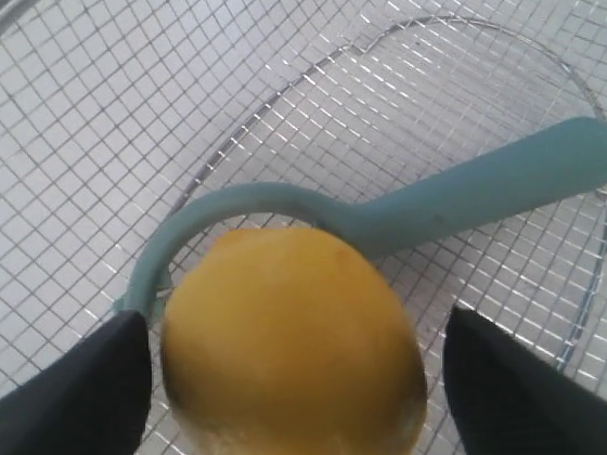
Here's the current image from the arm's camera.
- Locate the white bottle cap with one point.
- white bottle cap not visible
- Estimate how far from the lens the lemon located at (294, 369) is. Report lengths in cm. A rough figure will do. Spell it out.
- nine centimetres
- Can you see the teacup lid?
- no
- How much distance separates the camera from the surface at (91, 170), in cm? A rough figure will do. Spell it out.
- sixteen centimetres
